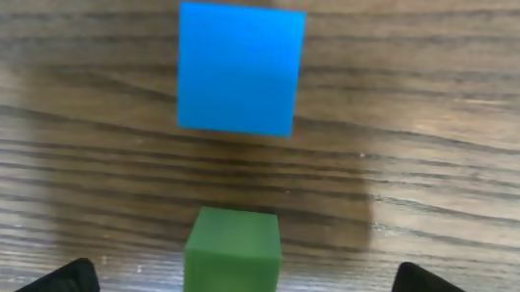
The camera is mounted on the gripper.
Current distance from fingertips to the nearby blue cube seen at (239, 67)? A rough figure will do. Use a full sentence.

Right now, the nearby blue cube seen at (239, 67) is 6 centimetres from the gripper tips.

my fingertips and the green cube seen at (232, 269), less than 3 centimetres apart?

yep

